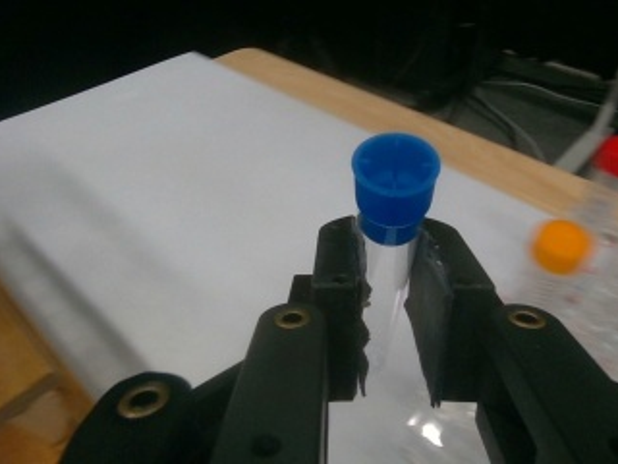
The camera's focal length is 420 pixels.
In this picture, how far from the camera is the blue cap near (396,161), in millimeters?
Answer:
67 mm
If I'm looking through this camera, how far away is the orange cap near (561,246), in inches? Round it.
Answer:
6 in
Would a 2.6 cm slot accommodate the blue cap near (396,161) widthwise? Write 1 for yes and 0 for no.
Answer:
1
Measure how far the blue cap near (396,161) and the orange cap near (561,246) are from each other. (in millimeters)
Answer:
117 mm
